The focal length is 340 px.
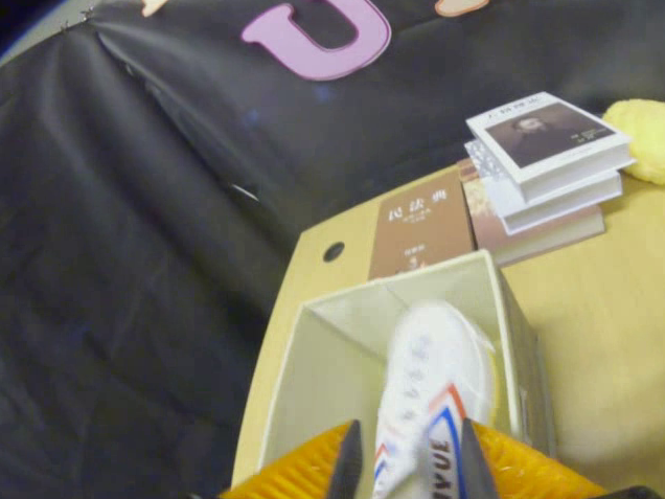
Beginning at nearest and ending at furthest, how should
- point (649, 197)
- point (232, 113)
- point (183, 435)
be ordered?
point (649, 197), point (183, 435), point (232, 113)

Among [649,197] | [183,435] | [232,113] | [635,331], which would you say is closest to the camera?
[635,331]

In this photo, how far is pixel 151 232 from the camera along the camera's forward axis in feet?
2.892

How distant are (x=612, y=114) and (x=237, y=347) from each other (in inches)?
41.85

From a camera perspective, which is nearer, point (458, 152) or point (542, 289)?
point (542, 289)

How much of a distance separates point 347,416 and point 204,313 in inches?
28.09

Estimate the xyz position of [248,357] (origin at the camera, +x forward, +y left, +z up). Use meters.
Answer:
(0.942, 0.260, -0.345)

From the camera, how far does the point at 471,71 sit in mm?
625

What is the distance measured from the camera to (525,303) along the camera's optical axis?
0.352 m

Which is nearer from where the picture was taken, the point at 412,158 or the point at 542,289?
the point at 542,289

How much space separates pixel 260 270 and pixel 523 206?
0.843 metres

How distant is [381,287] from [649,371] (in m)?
0.281

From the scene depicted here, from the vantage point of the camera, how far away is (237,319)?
0.977m

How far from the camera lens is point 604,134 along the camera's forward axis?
0.314 meters

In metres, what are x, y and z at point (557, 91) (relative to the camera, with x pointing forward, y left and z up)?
(0.573, -0.461, 0.438)

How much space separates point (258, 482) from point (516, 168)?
1.406 feet

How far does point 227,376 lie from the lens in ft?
2.848

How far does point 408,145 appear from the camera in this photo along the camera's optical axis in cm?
80.4

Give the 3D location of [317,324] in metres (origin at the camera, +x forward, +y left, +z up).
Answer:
(0.333, 0.017, -0.084)

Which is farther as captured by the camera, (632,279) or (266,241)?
(266,241)

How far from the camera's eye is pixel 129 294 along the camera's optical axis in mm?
784

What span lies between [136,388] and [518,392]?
2.803 ft

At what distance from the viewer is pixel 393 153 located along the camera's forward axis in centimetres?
82.9
